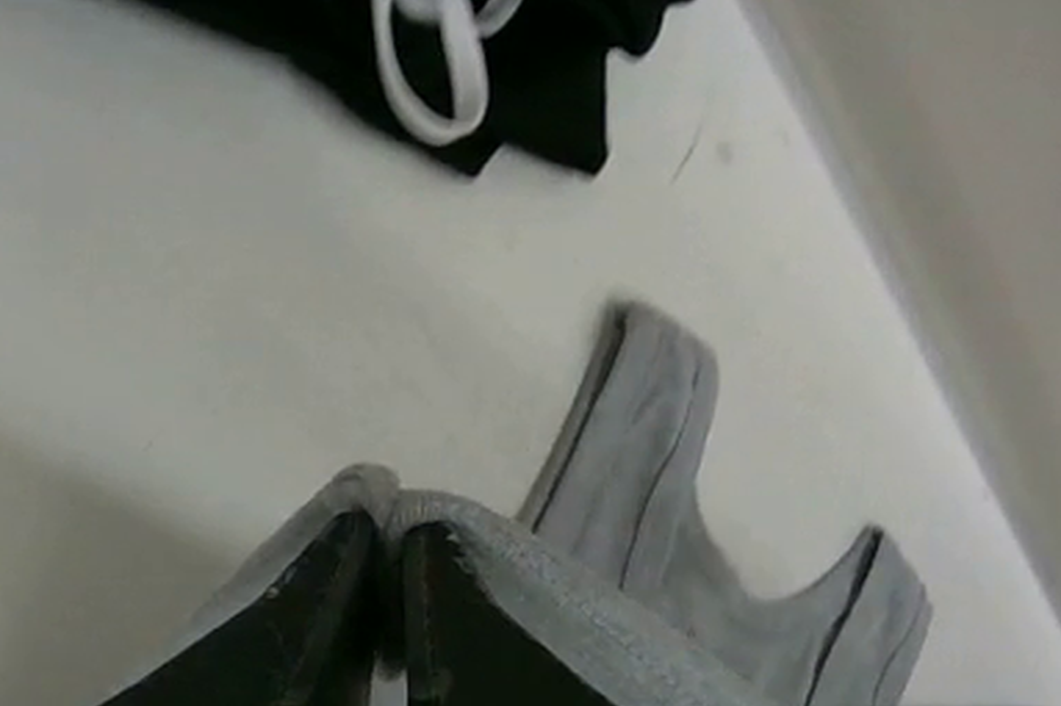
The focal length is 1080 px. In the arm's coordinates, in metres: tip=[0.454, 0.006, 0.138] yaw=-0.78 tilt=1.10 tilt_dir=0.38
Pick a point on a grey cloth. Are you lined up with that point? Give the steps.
Grey cloth: pixel (824, 649)
Spot straight below the gripper: (74, 529)
Error right in the image ≈ 0.285 m
Error up in the image ≈ -0.050 m
Image right, in the arm's axes = (cos(yaw), sin(yaw)) = (cos(-0.78), sin(-0.78)) = (0.711, -0.703)
Image up, in the arm's axes = (-sin(yaw), cos(yaw)) = (0.703, 0.711)
Move = error right × image right + error up × image up = 0.285 × (0.711, -0.703) + (-0.050) × (0.703, 0.711) = (0.167, -0.236) m
Target = tip + move = (0.454, 0.006) + (0.167, -0.236) = (0.621, -0.230) m
Length of the move = √(0.167² + (-0.236)²) = 0.289 m
Lined up (within 0.02 m)? 0.289 ≥ 0.02, so no
